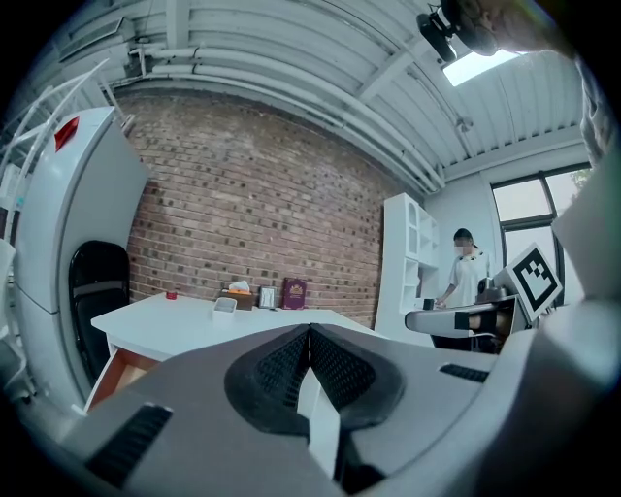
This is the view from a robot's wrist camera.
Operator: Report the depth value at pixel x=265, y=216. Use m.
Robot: 1.014 meters from the camera.
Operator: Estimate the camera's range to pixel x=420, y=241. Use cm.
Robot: About 146.2 centimeters from the camera.
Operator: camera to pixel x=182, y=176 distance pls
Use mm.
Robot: Pixel x=182, y=176 sits about 767 millimeters away.
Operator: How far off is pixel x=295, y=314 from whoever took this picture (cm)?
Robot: It's 87.8 centimeters away.
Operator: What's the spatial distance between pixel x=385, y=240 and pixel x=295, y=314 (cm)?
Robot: roughly 114.8 centimeters
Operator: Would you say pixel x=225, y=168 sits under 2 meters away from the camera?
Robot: yes
